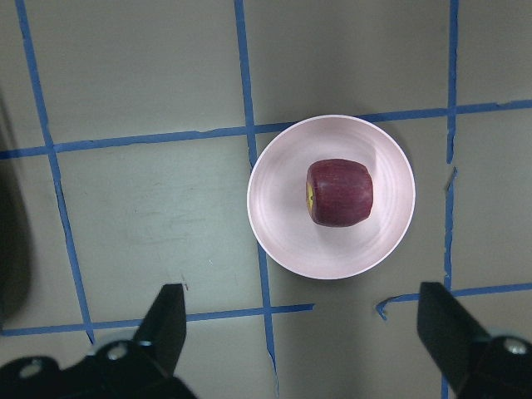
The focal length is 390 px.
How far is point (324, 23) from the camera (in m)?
0.437
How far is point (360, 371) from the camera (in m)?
0.542
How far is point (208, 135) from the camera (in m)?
0.464
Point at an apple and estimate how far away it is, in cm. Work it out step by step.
Pixel: (339, 194)
Endpoints: (339, 159), (339, 227)
Span in pixels = 227 - 159 = 68 px
True span ≈ 7.3 cm
Distance from the camera = focal length * true span / span in pixels = 390 * 7.3 / 68 = 41.9 cm
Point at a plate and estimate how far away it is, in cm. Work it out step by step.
Pixel: (279, 225)
Endpoints: (247, 197), (415, 197)
Span in pixels = 415 - 247 = 168 px
True span ≈ 19.7 cm
Distance from the camera = focal length * true span / span in pixels = 390 * 19.7 / 168 = 45.7 cm
